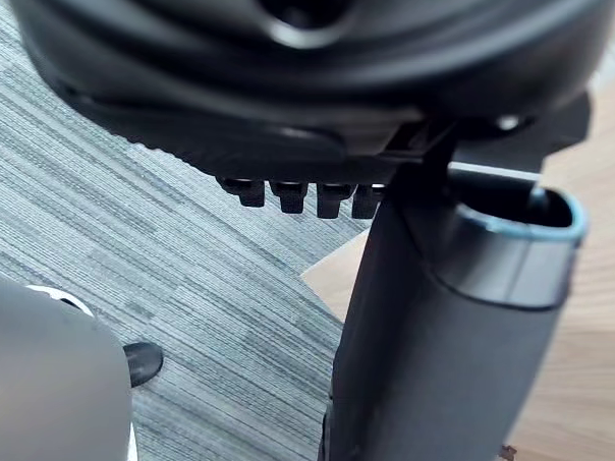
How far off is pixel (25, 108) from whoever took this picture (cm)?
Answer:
Approximately 57.1cm
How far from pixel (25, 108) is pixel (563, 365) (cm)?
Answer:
Approximately 88.7cm
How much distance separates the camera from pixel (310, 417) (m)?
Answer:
Approximately 0.566m
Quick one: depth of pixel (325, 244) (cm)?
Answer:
Approximately 68.5cm
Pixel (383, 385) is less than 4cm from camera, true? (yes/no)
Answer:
No
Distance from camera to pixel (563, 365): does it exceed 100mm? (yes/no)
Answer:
Yes
